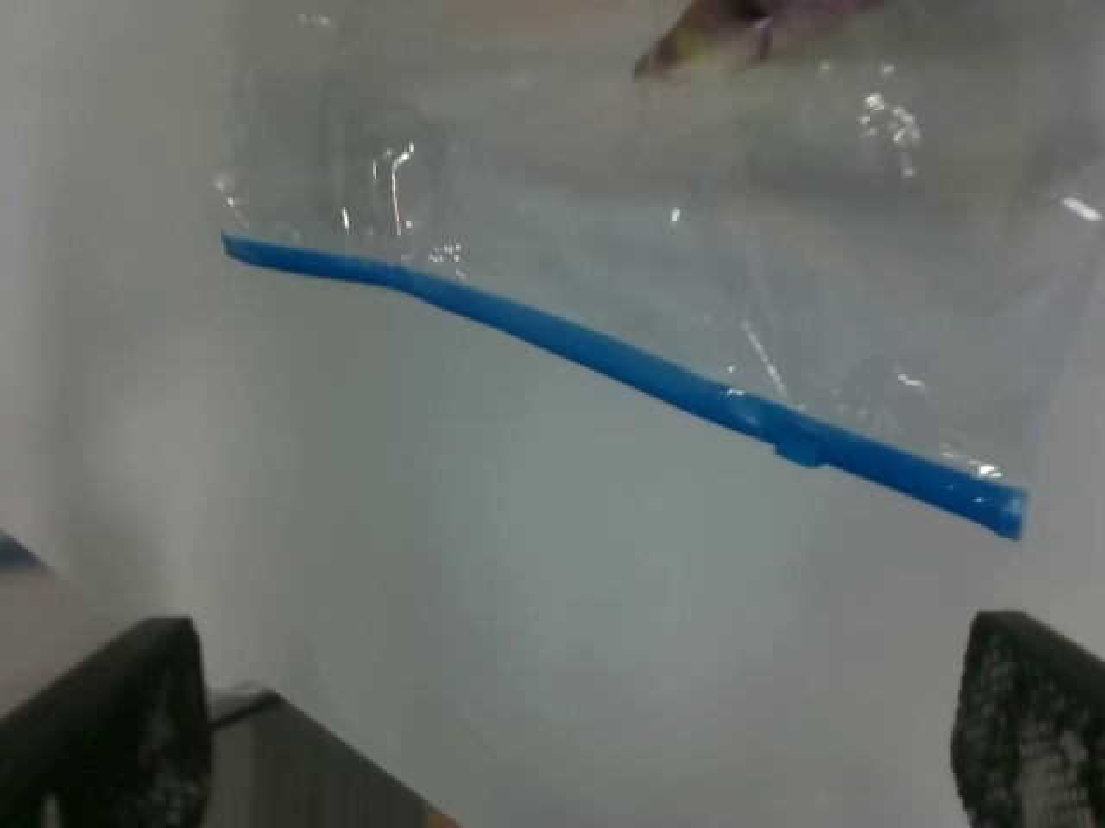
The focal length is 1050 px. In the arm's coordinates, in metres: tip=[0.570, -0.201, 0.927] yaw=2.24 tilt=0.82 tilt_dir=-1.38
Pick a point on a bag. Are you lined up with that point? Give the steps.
Bag: at (807, 219)
Spot straight below the gripper: (1086, 507)
Offset right in the image ~ -0.077 m
Offset up in the image ~ 0.079 m
Image right, in the arm's axes = (cos(yaw), sin(yaw)) = (cos(2.24), sin(2.24)) = (-0.620, 0.784)
Image up, in the arm's axes = (-sin(yaw), cos(yaw)) = (-0.784, -0.620)
Move = offset right * image right + offset up * image up = -0.077 * (-0.620, 0.784) + 0.079 * (-0.784, -0.620) = (-0.014, -0.109) m
New position = tip + move = (0.570, -0.201) + (-0.014, -0.109) = (0.556, -0.310) m
Length of the move = sqrt((-0.014)**2 + (-0.109)**2) = 0.110 m
Lined up (within 0.02 m)? 0.110 >= 0.02, so no
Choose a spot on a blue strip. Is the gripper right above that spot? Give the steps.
Blue strip: at (807, 440)
Spot straight below the gripper: (1086, 507)
Offset right in the image ~ -0.077 m
Offset up in the image ~ 0.012 m
Image right, in the arm's axes = (cos(yaw), sin(yaw)) = (cos(2.24), sin(2.24)) = (-0.620, 0.784)
Image up, in the arm's axes = (-sin(yaw), cos(yaw)) = (-0.784, -0.620)
Move = offset right * image right + offset up * image up = -0.077 * (-0.620, 0.784) + 0.012 * (-0.784, -0.620) = (0.038, -0.068) m
New position = tip + move = (0.570, -0.201) + (0.038, -0.068) = (0.608, -0.269) m
Length of the move = sqrt(0.038**2 + (-0.068)**2) = 0.078 m
Lined up (within 0.02 m)? 0.078 >= 0.02, so no
